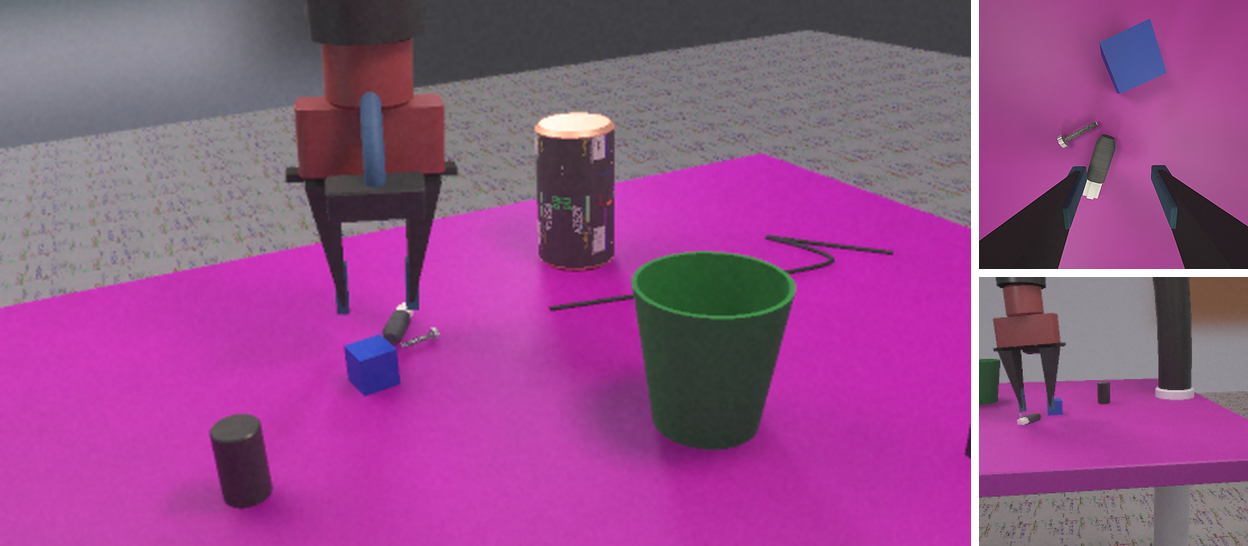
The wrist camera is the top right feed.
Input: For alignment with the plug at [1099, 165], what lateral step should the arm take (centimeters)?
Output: 1.4 left
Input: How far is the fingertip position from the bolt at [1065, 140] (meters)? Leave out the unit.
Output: 0.044
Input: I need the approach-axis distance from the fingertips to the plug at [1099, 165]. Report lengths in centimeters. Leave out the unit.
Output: 0.8
